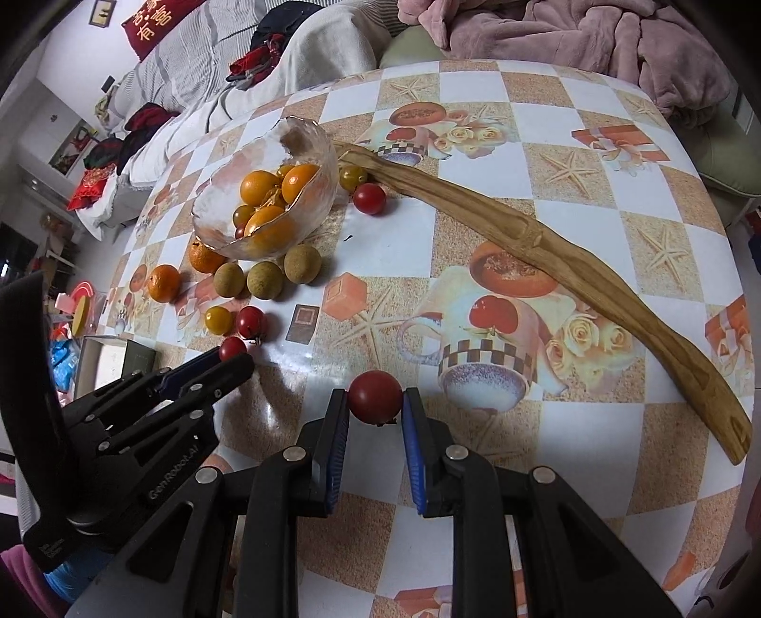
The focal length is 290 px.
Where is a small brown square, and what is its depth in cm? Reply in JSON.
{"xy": [342, 548], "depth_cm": 13.1}
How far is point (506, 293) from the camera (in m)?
0.148
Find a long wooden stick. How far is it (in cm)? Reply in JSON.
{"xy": [524, 236], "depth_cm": 14.4}
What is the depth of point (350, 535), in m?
0.132
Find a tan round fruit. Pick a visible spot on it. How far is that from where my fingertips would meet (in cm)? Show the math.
Where the fingertips would meet: at (375, 404), depth ≈ 12.9 cm
Tan round fruit: at (302, 265), depth ≈ 17.5 cm
Forward = object depth - fingertip depth = 17.5 - 12.9 = 4.6 cm
Right of the fingertips ≈ -4.5 cm
Down from the fingertips ≈ -7.3 cm
Distance = √(forward² + right² + down²) = √(4.6² + (-4.5)² + (-7.3)²) = 9.7 cm
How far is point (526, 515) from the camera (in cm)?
5.6
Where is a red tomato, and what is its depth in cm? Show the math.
Location: (376, 398)
Edges: (347, 398), (402, 398)
Size in pixels = 402 - 347 = 55 px
Actual size ≈ 2.2 cm
Depth = focal length · actual size / size in pixels = 290 · 2.2 / 55 = 11.6 cm
